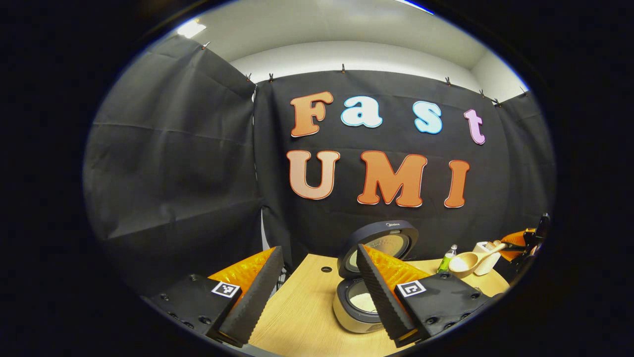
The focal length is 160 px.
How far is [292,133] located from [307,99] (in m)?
0.285

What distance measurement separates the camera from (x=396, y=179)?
2.554 ft

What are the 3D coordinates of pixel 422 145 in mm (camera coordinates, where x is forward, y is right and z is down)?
(731, 583, -221)

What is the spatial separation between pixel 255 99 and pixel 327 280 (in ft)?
4.767

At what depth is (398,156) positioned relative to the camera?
775 mm

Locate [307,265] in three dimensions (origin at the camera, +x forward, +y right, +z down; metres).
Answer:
(0.772, -0.066, 0.543)

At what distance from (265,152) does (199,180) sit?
0.527 meters

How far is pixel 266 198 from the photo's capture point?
105.2 cm

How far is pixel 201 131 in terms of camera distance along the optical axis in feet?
1.980

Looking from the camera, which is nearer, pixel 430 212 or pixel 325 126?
pixel 430 212

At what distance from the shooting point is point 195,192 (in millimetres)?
566

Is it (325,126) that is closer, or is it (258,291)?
(258,291)

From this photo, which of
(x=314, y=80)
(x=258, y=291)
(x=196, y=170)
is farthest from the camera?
(x=314, y=80)

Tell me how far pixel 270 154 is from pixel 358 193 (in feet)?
2.127

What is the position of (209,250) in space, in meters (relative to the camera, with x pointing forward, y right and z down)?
(0.567, -0.538, 0.394)

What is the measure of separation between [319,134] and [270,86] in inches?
27.08

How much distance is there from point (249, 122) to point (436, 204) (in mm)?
1371

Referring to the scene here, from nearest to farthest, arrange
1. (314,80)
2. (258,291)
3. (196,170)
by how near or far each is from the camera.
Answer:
(258,291) → (196,170) → (314,80)

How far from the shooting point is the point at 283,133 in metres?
1.003

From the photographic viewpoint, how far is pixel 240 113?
0.906m

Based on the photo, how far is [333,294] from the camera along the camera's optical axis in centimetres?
51.3

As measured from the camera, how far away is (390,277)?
3.23 inches

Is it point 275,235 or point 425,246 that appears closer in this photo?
point 425,246
